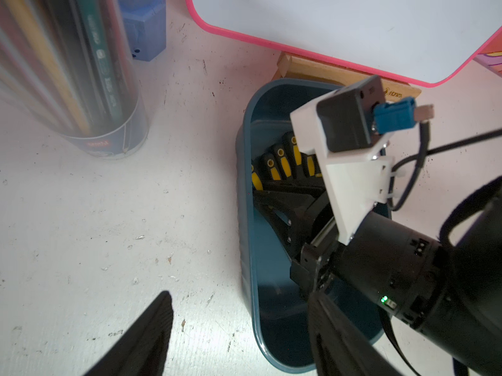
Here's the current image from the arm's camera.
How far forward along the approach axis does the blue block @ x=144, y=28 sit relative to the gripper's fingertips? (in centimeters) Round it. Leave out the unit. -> 15
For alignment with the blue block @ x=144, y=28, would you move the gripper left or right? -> left
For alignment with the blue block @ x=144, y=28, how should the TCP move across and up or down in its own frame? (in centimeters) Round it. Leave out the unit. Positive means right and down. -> -8, -12
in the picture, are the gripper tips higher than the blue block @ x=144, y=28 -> no
